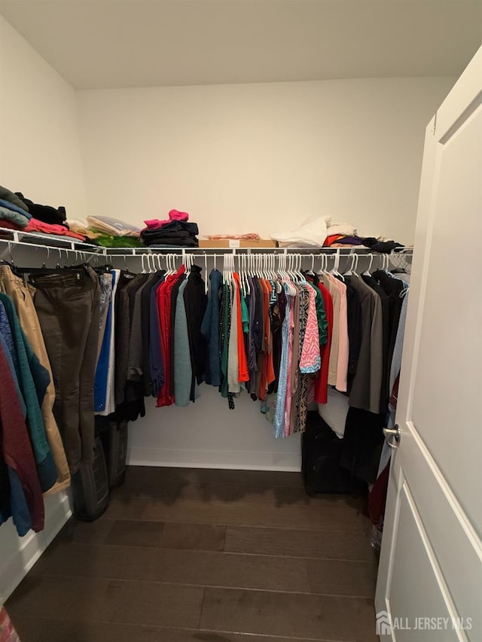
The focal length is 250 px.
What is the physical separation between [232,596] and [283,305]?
4.99ft

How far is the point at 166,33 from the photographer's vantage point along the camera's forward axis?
132 cm

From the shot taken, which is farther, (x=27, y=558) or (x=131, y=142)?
(x=131, y=142)

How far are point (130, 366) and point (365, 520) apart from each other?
70.9 inches

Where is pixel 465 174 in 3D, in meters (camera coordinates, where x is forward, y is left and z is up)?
(0.63, -0.57, 0.37)

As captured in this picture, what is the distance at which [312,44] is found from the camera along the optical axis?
54.7 inches

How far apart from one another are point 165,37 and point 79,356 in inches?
69.1

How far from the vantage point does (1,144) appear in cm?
128

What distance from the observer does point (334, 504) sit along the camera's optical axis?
173 cm

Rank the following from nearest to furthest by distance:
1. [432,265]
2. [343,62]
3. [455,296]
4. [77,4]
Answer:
1. [455,296]
2. [432,265]
3. [77,4]
4. [343,62]

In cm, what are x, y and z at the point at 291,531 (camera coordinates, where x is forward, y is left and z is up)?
(156, -32, -133)

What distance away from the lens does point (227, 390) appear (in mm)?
1481

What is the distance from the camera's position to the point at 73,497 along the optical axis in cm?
164

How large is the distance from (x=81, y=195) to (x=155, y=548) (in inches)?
94.9

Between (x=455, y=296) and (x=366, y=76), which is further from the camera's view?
(x=366, y=76)

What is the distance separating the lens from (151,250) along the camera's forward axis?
167 cm

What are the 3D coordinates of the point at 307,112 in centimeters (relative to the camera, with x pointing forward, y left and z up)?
(168, -45, 142)

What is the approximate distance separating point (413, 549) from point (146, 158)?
2512 millimetres

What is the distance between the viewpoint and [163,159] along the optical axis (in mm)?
1776

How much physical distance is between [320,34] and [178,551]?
9.93 ft

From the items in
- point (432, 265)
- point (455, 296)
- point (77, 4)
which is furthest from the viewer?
point (77, 4)

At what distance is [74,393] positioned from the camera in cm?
114

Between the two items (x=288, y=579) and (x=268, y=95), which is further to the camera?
(x=268, y=95)
